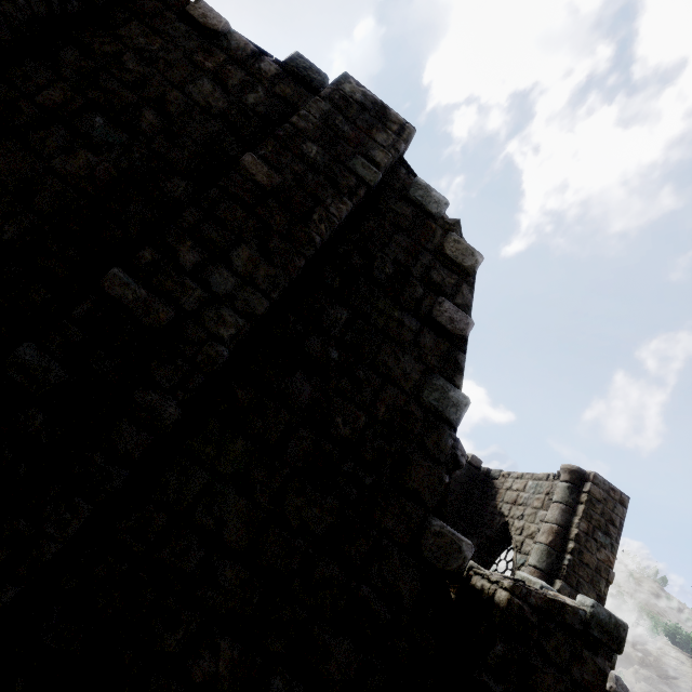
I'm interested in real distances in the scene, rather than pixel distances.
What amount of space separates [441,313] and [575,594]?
8707 mm

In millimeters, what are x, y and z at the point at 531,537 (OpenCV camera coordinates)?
(5531, 5725, 10320)

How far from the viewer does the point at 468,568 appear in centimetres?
410

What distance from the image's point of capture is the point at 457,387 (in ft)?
14.3

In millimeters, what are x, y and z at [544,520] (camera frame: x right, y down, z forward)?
(5609, 4936, 9781)

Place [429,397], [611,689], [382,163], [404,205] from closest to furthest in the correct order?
[429,397], [382,163], [404,205], [611,689]

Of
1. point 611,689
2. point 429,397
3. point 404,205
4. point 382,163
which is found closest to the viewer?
point 429,397

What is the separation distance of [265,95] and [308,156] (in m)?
1.47

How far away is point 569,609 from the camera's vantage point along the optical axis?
11.6 feet

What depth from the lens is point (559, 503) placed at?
31.7ft

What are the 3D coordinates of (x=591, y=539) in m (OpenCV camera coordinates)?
(6.39, 5.01, 8.98)

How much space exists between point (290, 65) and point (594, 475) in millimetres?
11751

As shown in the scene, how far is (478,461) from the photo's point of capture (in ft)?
46.4

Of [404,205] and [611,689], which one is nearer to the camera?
[404,205]

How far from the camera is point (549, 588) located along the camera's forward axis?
4.41 meters

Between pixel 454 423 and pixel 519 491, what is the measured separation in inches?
390

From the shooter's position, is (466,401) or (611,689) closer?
(466,401)

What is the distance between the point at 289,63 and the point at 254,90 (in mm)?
746

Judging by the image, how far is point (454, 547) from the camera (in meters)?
3.77

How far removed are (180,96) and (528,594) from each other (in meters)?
7.07

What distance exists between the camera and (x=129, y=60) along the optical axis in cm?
448

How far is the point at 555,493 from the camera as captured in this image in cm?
997
